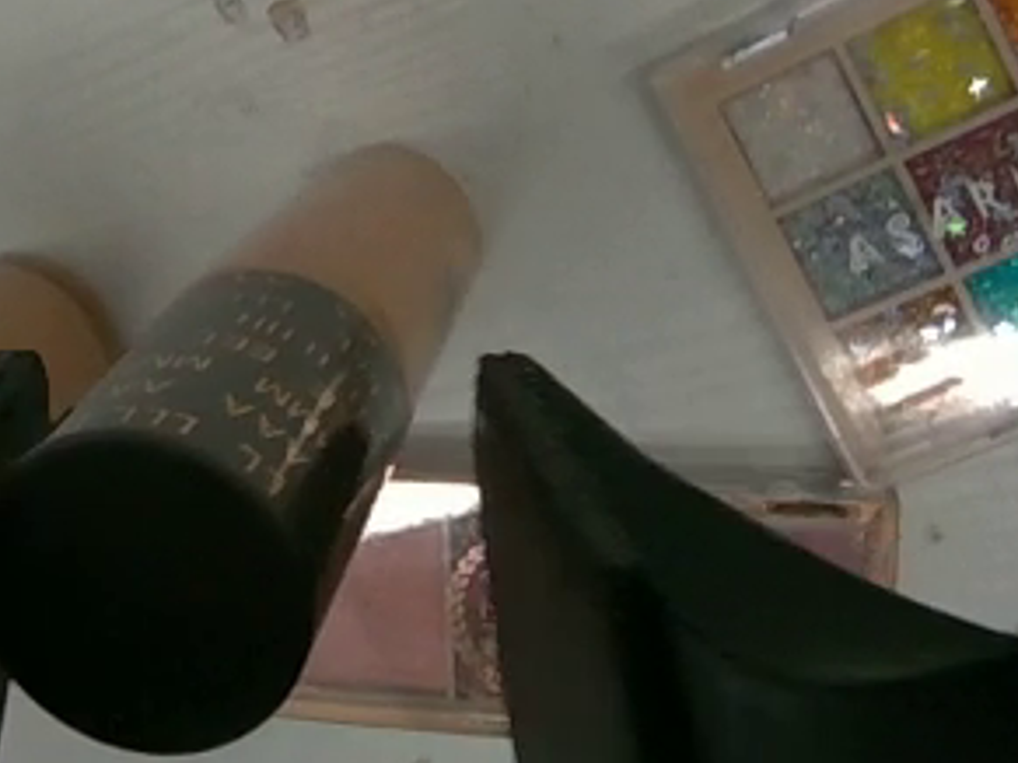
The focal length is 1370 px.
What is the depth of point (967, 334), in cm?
19.7
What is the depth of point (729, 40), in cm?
19.7
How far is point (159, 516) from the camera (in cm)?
11.0
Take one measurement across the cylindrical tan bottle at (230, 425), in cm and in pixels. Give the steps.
Physical size ≈ 2.8 cm
Edges: (140, 339), (355, 544)
Apparent size = √((355 - 140)² + (544 - 339)²) = 297 px
